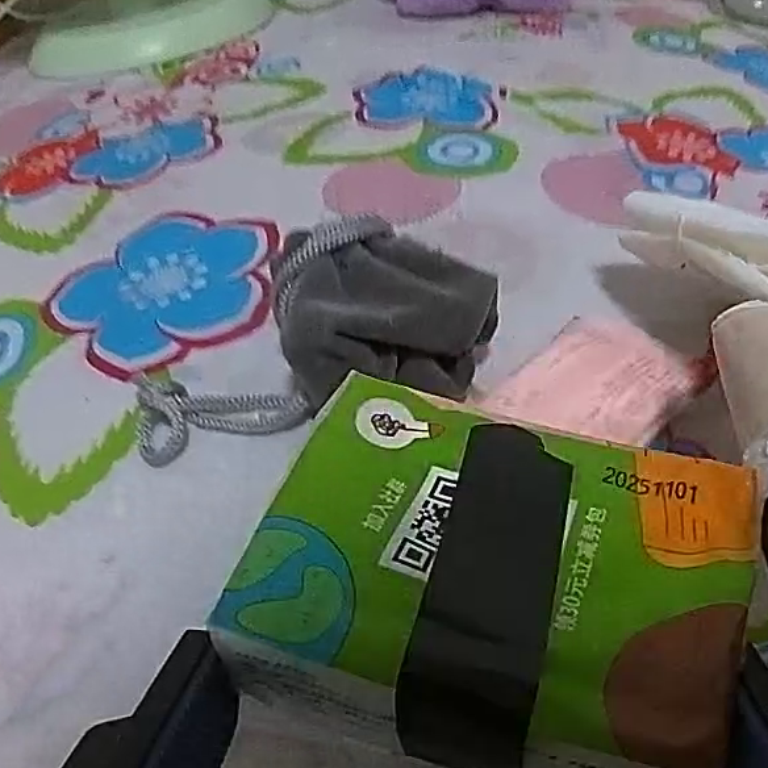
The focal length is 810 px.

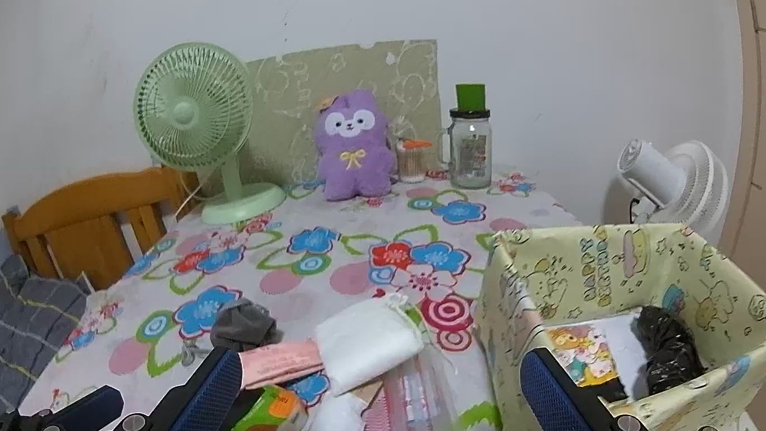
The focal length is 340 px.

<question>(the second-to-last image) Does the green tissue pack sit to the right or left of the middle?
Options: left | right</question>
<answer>right</answer>
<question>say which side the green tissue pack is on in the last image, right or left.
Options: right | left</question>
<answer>left</answer>
